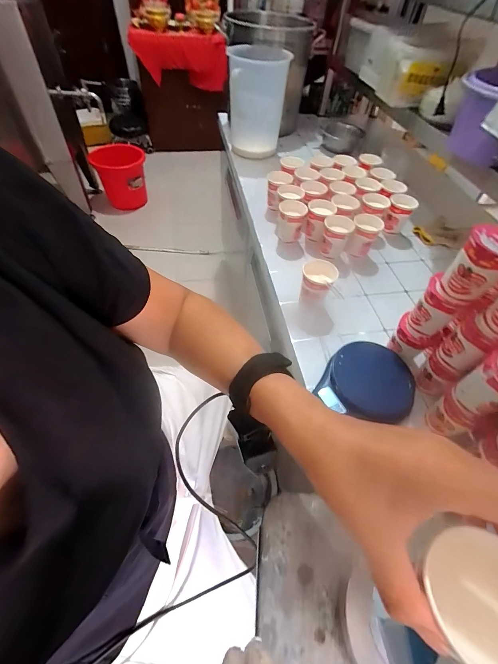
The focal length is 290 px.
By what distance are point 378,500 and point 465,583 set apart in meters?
0.078

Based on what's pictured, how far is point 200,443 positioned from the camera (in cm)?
56.8

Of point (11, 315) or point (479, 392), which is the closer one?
point (11, 315)

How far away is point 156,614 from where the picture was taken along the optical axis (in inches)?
15.73

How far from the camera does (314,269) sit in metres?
0.583

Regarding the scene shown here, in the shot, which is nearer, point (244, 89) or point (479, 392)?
point (479, 392)

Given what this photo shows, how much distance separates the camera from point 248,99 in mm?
886

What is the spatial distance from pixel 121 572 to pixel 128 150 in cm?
251.6

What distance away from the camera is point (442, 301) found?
42.0 cm

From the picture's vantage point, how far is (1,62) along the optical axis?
1.521 metres

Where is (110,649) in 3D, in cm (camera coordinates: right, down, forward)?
(-17.2, 39.3, 36.3)

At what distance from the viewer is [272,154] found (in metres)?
1.032

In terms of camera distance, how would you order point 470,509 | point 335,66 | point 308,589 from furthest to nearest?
point 335,66 > point 308,589 > point 470,509

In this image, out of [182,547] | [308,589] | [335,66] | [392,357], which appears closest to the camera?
[308,589]

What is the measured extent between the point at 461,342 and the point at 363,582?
1.076 ft

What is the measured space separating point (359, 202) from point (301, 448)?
2.311 ft

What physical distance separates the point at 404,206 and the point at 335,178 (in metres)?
0.197

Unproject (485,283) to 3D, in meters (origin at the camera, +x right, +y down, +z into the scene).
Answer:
(0.296, -0.061, 0.368)

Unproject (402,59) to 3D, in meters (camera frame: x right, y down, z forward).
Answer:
(0.403, -0.717, 0.772)

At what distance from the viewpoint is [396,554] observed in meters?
0.162

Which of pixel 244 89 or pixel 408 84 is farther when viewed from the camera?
pixel 244 89

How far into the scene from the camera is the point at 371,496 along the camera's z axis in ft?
0.567
